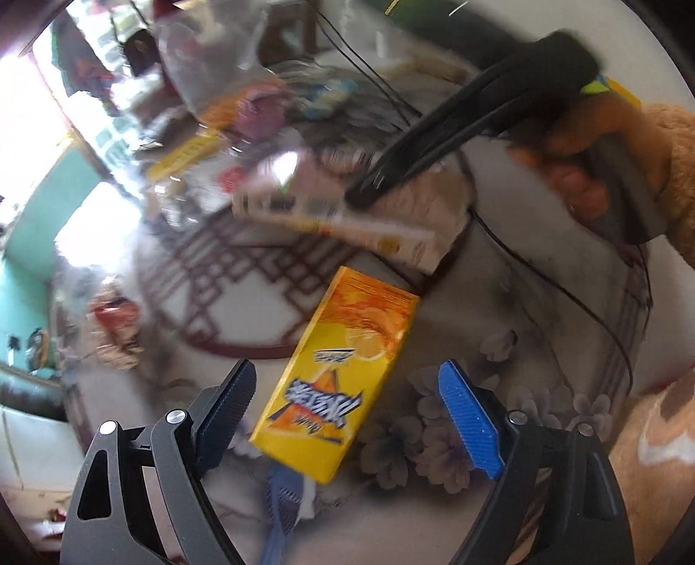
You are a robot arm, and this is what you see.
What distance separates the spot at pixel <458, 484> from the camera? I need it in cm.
About 15.4cm from the camera.
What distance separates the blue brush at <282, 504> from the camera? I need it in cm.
About 15.7cm from the camera.
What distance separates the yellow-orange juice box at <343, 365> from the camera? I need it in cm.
About 16.2cm from the camera.
